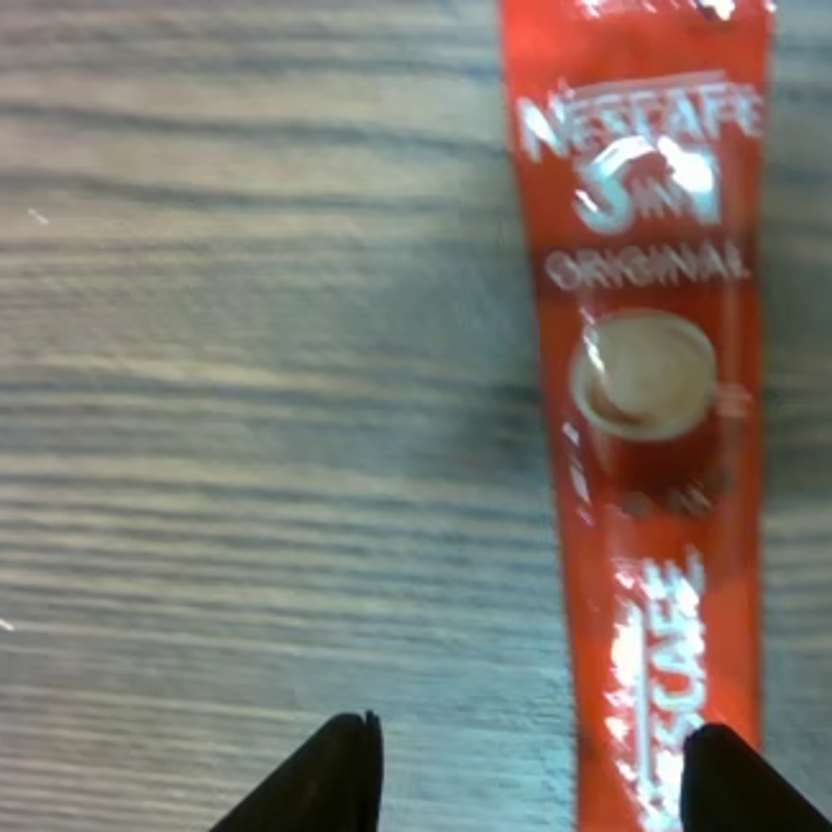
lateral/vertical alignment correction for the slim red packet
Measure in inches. right by 0.5 inches, up by 2.8 inches
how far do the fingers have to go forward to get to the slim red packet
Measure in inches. 1.9 inches
